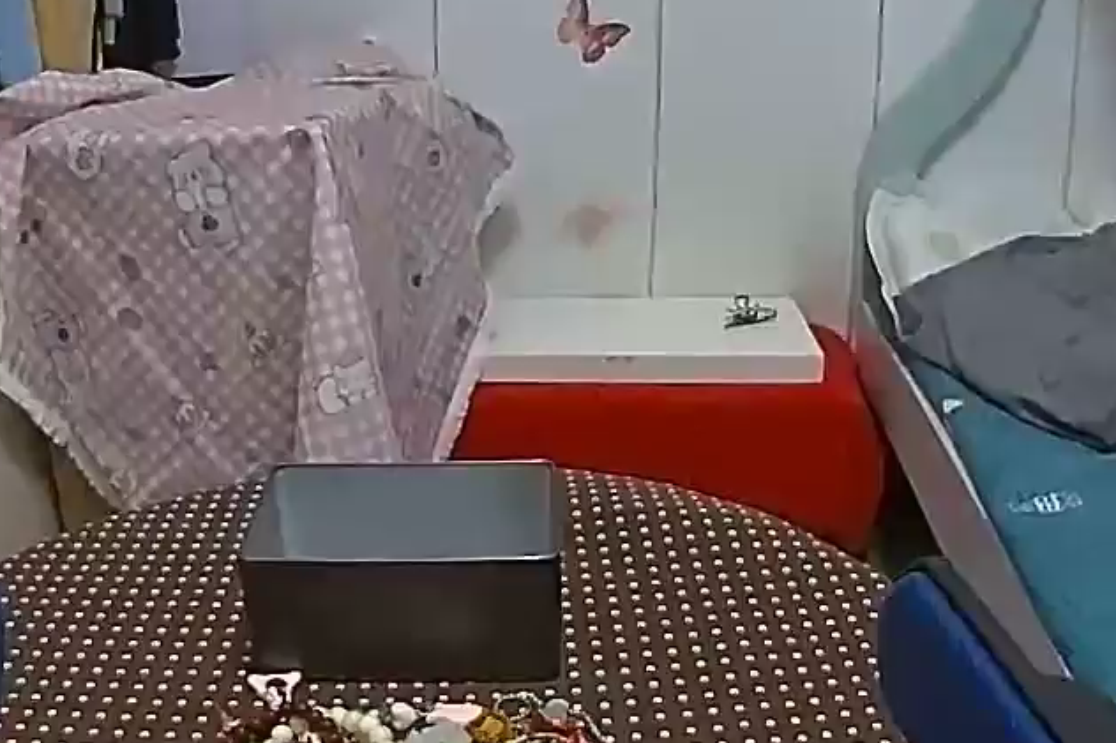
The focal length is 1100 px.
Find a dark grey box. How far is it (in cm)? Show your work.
Position in the image: (375, 576)
Edge pixels: (242, 572), (558, 572)
Size in pixels = 558 − 242 = 316 px
True size ≈ 13.7 cm
Depth = focal length × true size / size in pixels = 1100 × 13.7 / 316 = 47.7 cm
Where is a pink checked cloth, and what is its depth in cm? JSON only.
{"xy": [239, 272], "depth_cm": 127.6}
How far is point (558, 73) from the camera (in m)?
1.888
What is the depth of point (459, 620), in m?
0.462
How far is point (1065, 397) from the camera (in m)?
1.232
